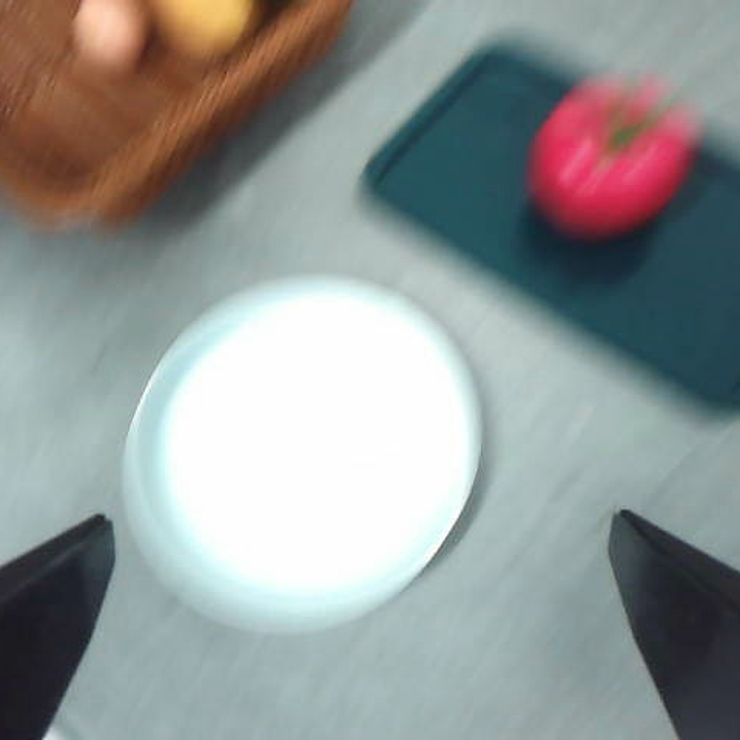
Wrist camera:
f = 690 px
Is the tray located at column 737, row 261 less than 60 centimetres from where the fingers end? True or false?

True

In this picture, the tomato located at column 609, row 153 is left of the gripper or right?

Right

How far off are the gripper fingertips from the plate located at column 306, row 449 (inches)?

Approximately 10.3 inches

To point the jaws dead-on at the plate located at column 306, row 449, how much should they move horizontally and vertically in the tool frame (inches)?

Left 1.2 inches / down 4.2 inches

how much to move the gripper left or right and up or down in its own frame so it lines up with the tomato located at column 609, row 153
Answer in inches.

Right 5.0 inches / up 1.8 inches

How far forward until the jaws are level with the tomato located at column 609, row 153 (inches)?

Approximately 10.8 inches

